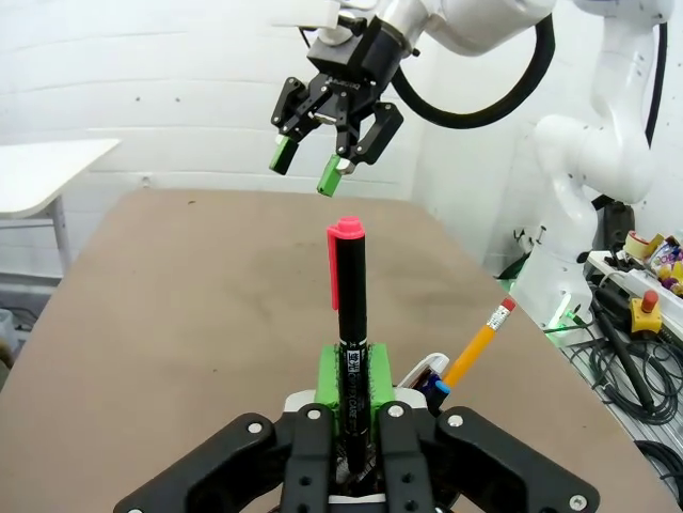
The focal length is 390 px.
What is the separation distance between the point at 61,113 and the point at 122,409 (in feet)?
5.00

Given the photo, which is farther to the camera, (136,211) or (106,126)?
(106,126)

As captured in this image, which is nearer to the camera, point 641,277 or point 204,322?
point 204,322

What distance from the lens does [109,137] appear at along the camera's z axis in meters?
1.30

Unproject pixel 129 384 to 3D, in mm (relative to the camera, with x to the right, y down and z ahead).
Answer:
(-175, 101, 276)

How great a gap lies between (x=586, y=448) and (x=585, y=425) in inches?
1.19

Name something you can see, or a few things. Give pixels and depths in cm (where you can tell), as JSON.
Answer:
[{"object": "orange pencil", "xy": [480, 342]}, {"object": "dark pen", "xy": [349, 310], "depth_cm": 12.6}]

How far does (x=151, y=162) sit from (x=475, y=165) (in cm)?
142.6

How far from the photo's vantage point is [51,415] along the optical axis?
0.23m

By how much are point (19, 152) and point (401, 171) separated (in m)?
1.45

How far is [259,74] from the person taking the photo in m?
1.34

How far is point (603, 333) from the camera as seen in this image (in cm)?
67.3

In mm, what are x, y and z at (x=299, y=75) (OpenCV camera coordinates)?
(-160, -717, 1370)

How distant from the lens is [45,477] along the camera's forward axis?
18.1 cm

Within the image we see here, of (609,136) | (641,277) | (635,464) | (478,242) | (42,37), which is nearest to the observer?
(635,464)

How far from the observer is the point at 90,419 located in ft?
0.78

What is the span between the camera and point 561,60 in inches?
61.23

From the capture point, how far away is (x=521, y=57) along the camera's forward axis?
149.1cm
